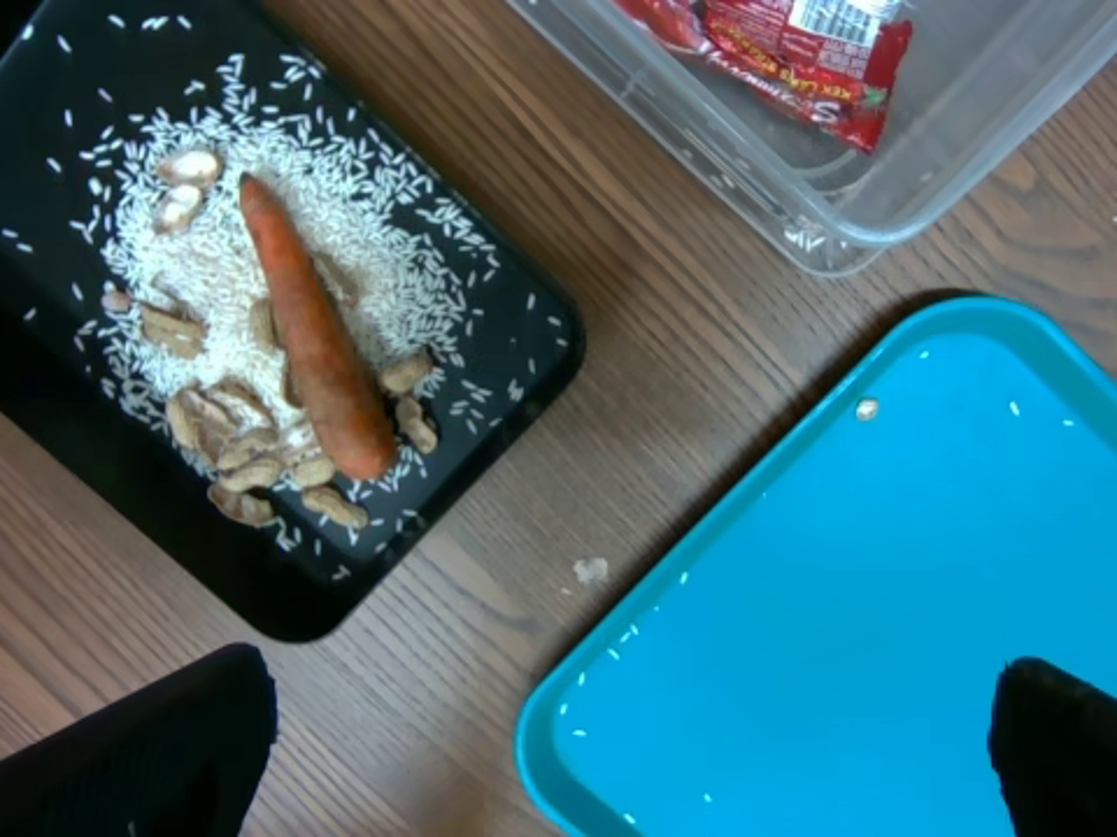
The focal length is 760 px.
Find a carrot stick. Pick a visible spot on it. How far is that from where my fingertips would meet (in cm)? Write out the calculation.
Where the fingertips would meet: at (629, 689), depth ~ 9.5 cm
Carrot stick: at (336, 387), depth ~ 29.9 cm
Ahead = object depth - fingertip depth = 29.9 - 9.5 = 20.4 cm
Right of the fingertips ~ -11.8 cm
Down from the fingertips ~ -4.8 cm
Straight-line distance = sqrt(ahead**2 + right**2 + down**2) = sqrt(20.4**2 + (-11.8)**2 + (-4.8)**2) = 24.1 cm
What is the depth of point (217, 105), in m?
0.303
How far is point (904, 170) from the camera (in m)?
0.298
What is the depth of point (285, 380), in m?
0.313
